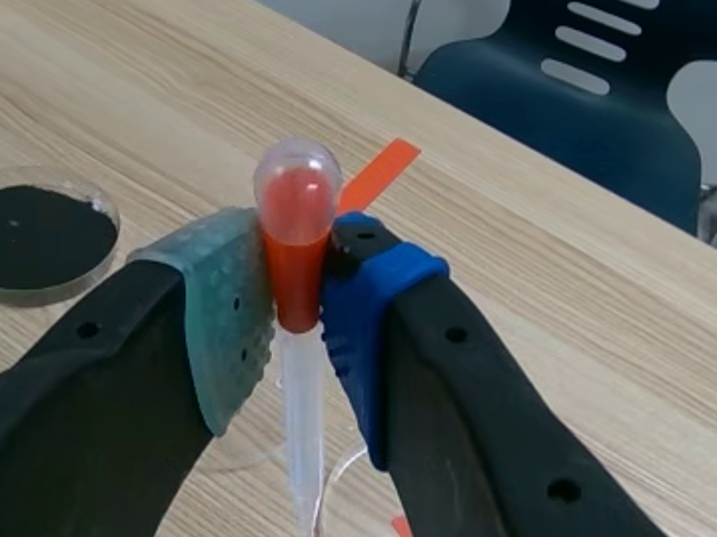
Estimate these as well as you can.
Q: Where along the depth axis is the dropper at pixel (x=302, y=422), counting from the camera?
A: 14.4 cm.
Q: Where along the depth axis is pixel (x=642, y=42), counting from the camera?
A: 107.5 cm.
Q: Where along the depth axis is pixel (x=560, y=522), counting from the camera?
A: 6.2 cm.
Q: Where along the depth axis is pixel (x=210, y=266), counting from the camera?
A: 10.2 cm.
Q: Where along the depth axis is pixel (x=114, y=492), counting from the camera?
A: 8.5 cm.
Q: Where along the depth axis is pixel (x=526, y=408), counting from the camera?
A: 7.5 cm.
